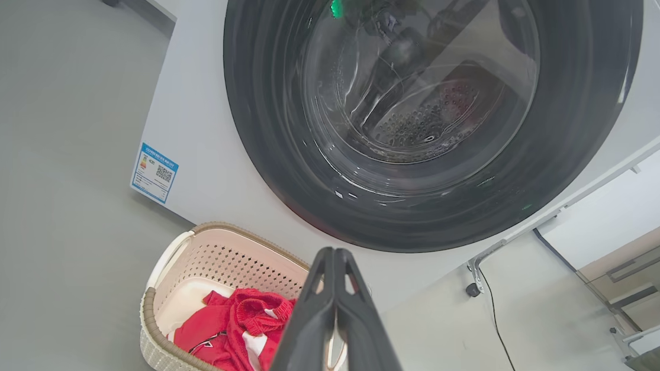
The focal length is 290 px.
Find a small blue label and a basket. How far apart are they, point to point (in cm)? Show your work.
Small blue label: pixel (154, 174), depth: about 48.2 cm
Basket: pixel (218, 259), depth: about 47.6 cm
Offset in the image plane: about 17.9 cm
Depth offset = 48.2 - 47.6 = 0.6 cm
Distance = sqrt(offset in the image plane^2 + depth offset^2) = sqrt(17.9^2 + 0.6^2) = 17.9 cm
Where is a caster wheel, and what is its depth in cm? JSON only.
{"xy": [473, 290], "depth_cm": 114.0}
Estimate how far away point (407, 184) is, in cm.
44.4
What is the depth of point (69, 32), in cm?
68.3
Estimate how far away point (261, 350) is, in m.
0.38
